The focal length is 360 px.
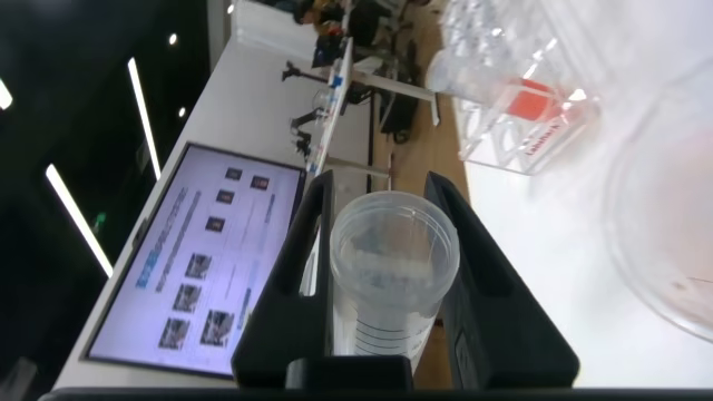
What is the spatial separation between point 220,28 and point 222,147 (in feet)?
9.30

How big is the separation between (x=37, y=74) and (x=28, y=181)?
1.05 m

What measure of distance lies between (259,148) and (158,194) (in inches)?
43.83

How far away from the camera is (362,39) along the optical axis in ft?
12.58

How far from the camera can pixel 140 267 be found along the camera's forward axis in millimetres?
2636

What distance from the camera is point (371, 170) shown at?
334.5 centimetres

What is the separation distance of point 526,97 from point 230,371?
265.1cm

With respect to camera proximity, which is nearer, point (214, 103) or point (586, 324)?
point (586, 324)

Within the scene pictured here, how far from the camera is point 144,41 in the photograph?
4.54 meters

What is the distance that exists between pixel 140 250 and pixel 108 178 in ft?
8.10

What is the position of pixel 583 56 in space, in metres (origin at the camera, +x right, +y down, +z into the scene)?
(0.196, -0.121, 0.299)

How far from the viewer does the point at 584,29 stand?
0.998 feet

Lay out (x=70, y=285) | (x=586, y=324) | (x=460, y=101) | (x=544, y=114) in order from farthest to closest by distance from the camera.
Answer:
(x=70, y=285) > (x=460, y=101) > (x=544, y=114) > (x=586, y=324)

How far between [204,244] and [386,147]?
6.682 ft

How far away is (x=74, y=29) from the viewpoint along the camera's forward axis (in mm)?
3679

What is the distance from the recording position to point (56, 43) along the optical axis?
3.54 metres

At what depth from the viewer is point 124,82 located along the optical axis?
4415mm

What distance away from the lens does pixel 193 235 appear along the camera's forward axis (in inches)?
113.42

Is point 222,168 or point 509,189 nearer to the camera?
point 509,189

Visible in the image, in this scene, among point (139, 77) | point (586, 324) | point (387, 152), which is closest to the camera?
point (586, 324)

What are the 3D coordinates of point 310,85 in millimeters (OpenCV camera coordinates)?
(-500, -1429, 4490)

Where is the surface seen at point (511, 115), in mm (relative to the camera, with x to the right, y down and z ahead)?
(134, -70, 296)

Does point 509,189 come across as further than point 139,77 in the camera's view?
No
